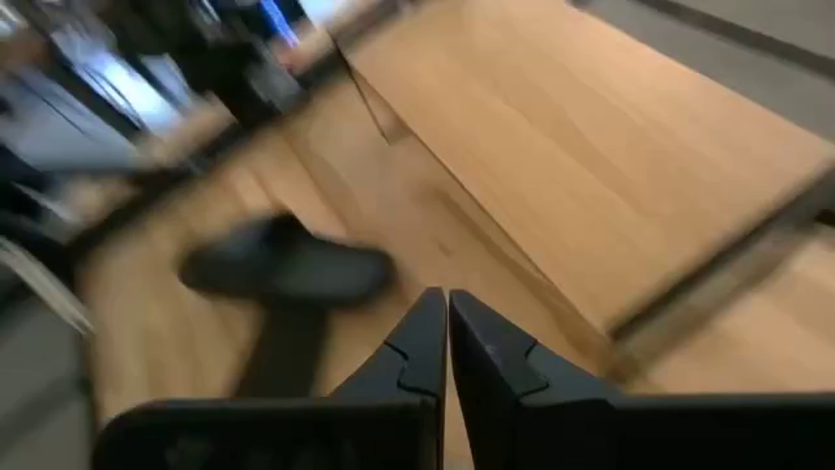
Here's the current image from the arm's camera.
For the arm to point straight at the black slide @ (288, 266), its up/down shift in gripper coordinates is 14 centimeters down.
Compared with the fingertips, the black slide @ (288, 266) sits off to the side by 15 centimeters left.
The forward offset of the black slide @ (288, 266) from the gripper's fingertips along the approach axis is 33 centimeters.
